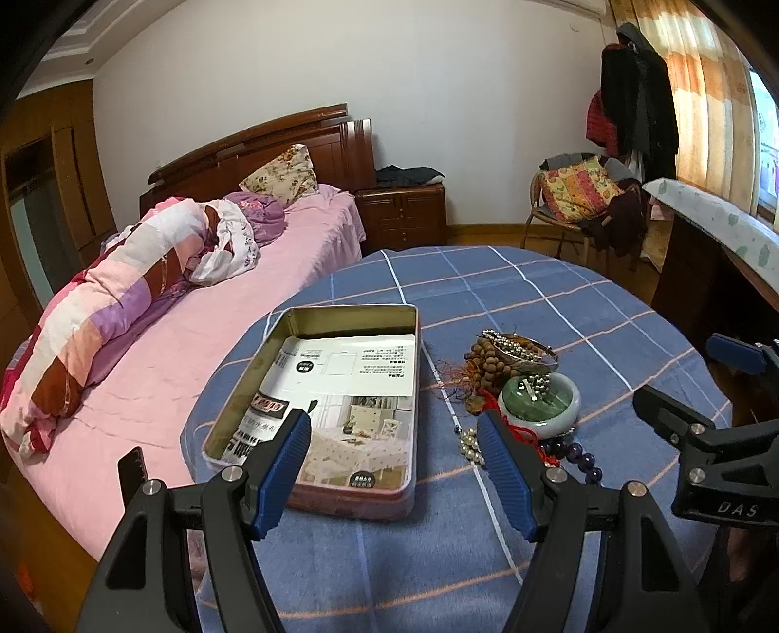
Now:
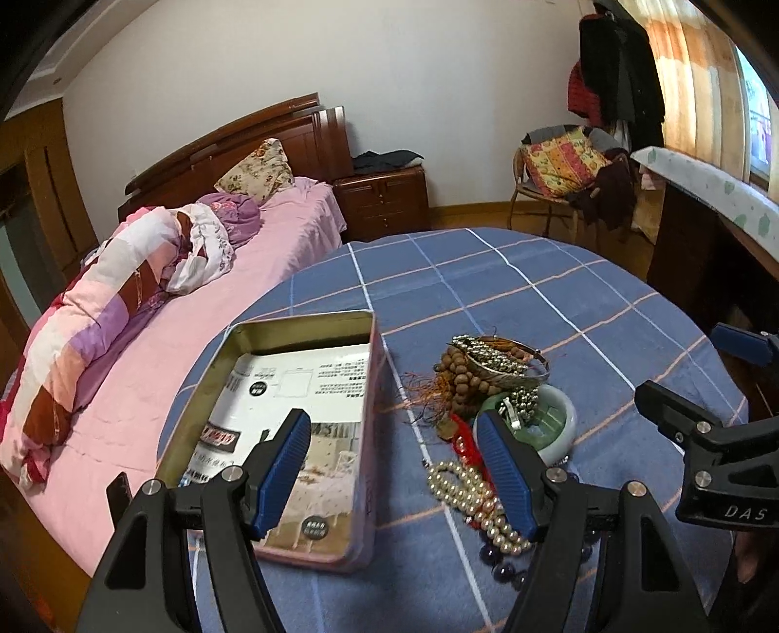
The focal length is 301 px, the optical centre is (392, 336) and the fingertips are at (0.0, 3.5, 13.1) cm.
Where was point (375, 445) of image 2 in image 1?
[415, 414]
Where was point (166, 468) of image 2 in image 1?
[221, 427]
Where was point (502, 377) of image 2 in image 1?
[522, 362]
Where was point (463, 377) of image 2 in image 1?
[492, 359]
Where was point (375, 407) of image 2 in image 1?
[417, 382]
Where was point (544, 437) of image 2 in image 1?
[555, 408]
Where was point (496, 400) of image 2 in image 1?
[517, 380]
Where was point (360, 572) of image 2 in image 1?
[401, 520]
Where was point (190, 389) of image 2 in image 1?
[239, 362]
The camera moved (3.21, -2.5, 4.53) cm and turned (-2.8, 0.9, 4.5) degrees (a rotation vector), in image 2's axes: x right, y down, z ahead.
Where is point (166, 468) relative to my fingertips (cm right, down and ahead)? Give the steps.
Same point in image 1: (221, 427)
Lens distortion: too large to triangulate
Estimated depth ≈ 15.3 cm
Right of the camera ≈ -16.0 cm
Down from the camera ≈ 9.4 cm
Offset = (right, down, depth) − fingertips = (-16.0, 9.4, 15.3) − (0.0, 3.5, 13.1) = (-16.0, 5.9, 2.2) cm
Between the fingers? no
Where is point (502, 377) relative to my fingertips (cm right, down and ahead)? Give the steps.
Same point in image 1: (522, 362)
Lens distortion: small
With the camera's turn undone = (522, 362) rotated by (2.8, -0.9, -4.5) degrees = (517, 337)
Shift in y = 337 − 377 = -40 px
Pixels from centre = 337 − 336 = 1 px
Depth = (focal length × move down − pixels from centre × move ahead) / shift = (301 × (-2.5) − 1 × 4.53) / (-40) = (-752.5 − 4.53) / (-40) = -757.03 / (-40) = 18.9 cm
Right of the camera ≈ 7.3 cm
Down from the camera ≈ 2.7 cm
Offset = (right, down, depth) − fingertips = (7.3, 2.7, 18.9) − (0.0, 3.5, 13.1) = (7.3, -0.8, 5.8) cm
Between the fingers? no
